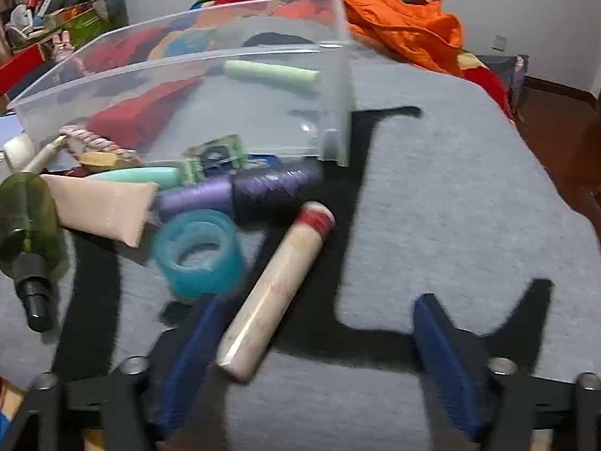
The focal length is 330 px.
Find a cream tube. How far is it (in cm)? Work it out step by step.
Pixel: (276, 290)
Endpoints: (258, 280), (292, 299)
Apparent size = √((292 − 258)² + (299 − 280)²) = 39 px
Real size ≈ 1.5 cm
Distance from the camera = focal length × real size ÷ apparent size = 330 × 1.5 ÷ 39 = 12.7 cm
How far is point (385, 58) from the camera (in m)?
0.459
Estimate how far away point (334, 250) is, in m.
0.156
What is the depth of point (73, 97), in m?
0.166
